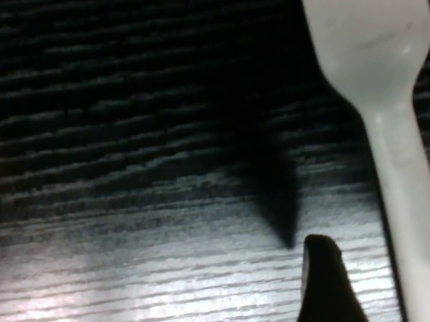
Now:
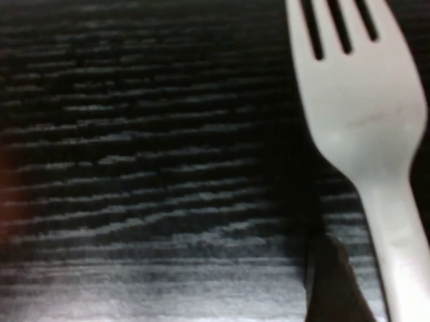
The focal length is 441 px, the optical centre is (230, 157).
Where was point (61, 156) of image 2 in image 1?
[47, 105]
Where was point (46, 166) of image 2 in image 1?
[31, 117]
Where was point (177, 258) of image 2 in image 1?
[182, 201]
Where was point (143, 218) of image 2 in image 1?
[144, 164]
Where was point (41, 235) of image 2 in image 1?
[34, 191]
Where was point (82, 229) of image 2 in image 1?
[79, 181]
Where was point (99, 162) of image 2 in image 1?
[90, 108]
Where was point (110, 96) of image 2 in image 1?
[96, 33]
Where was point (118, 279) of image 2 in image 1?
[122, 228]
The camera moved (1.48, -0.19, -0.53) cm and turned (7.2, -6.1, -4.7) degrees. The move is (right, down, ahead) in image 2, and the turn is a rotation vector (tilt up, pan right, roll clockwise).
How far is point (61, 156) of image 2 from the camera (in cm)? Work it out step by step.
In image 1: (47, 105)
Lens distortion: small
Without the rotation = (47, 105) rotated by (-7.2, 6.1, 4.7) degrees = (104, 149)
Parallax in x = 104 - 61 = 43 px
Pixels from centre = 104 - 230 = -126 px
Depth = (focal length · move right - pixels from centre · move ahead) / parallax = (441 · 1.48 - (-126) · (-0.53)) / 43 = (652.68 - 66.78) / 43 = 585.9 / 43 = 13.6 cm
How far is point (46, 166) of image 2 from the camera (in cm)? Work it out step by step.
In image 1: (31, 117)
Lens distortion: small
Without the rotation = (31, 117) rotated by (-7.2, 6.1, 4.7) degrees = (88, 159)
Parallax in x = 88 - 46 = 42 px
Pixels from centre = 88 - 230 = -142 px
Depth = (focal length · move right - pixels from centre · move ahead) / parallax = (441 · 1.48 - (-142) · (-0.53)) / 42 = (652.68 - 75.26) / 42 = 577.42 / 42 = 13.7 cm
